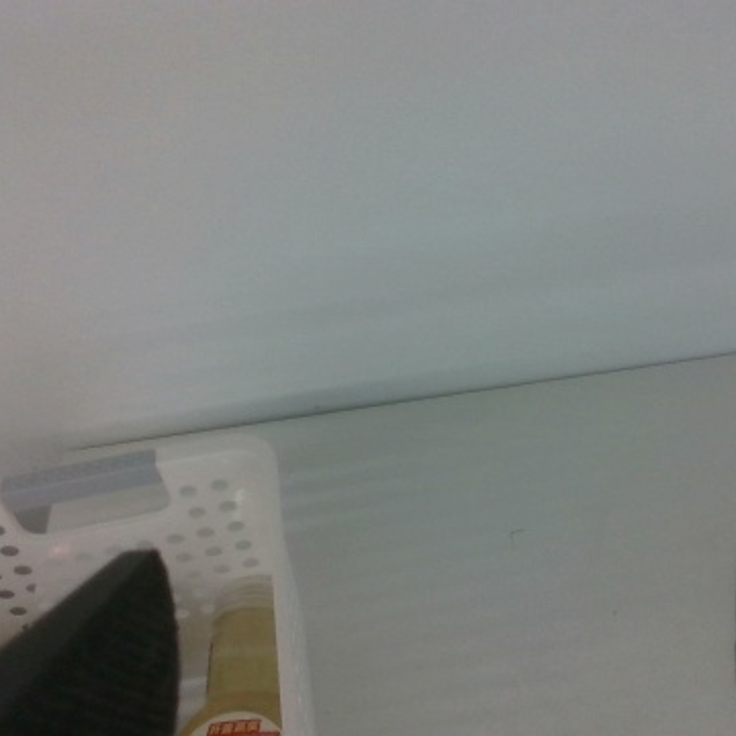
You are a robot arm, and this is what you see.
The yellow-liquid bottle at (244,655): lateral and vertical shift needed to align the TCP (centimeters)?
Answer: 10.3 cm left, then 24.0 cm down
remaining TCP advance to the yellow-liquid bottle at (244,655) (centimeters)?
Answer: about 28.7 cm
